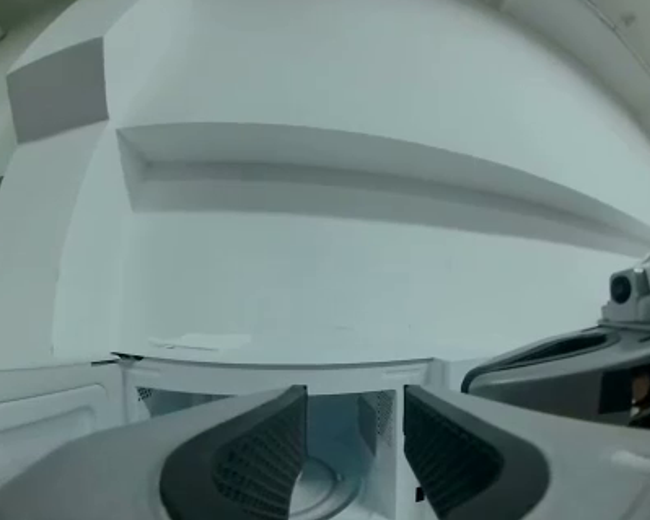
> What's the distance between pixel column 276, row 121 and pixel column 157, row 286?
a: 346 millimeters
b: 490 millimeters
b
> which one closer to camera, pixel column 341, row 168 or pixel column 157, row 286?
a: pixel column 157, row 286
b: pixel column 341, row 168
a
> What's the range from the camera to pixel column 408, row 380?
a: 138 millimeters
b: 243 millimeters
b
> Which of the two, pixel column 269, row 383 or pixel column 315, row 475, is further from the camera?
a: pixel column 269, row 383
b: pixel column 315, row 475
b
> Less than 200 millimeters between the lens and pixel column 276, row 121?
a: No
b: Yes
a
> How far into the scene is pixel column 150, row 245, counting from the camera?
a: 598 millimeters
b: 959 millimeters
a
> Between pixel column 150, row 245 and pixel column 341, row 168, what's the distance?
a: 561 millimeters
b: 335 millimeters
c: 1568 millimeters
d: 937 millimeters
a
